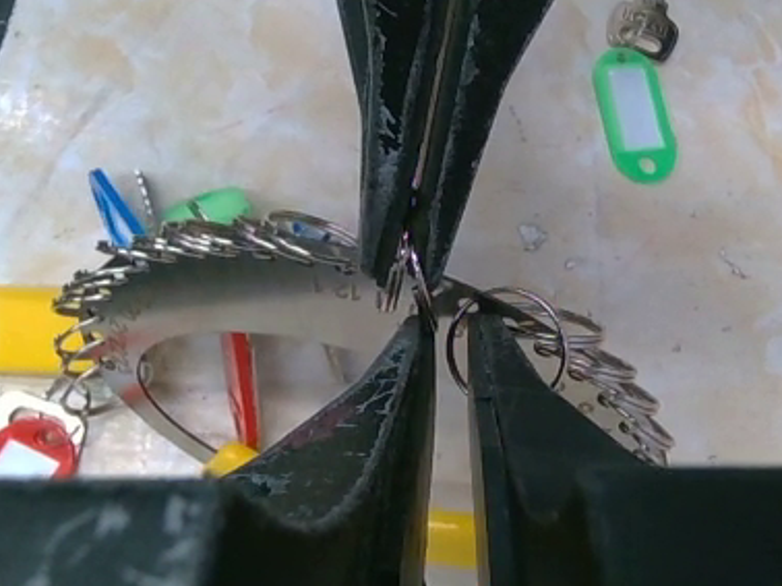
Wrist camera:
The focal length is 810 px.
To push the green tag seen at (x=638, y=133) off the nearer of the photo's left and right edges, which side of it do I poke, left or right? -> Left
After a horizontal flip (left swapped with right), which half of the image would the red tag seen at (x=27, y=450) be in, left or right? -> Right
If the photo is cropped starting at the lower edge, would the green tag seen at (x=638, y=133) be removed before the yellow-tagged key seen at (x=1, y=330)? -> No
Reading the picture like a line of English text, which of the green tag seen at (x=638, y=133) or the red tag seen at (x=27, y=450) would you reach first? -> The red tag
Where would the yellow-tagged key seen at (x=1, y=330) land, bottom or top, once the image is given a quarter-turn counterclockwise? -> Bottom
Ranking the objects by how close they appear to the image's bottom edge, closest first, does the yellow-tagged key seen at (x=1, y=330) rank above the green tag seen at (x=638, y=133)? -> Yes
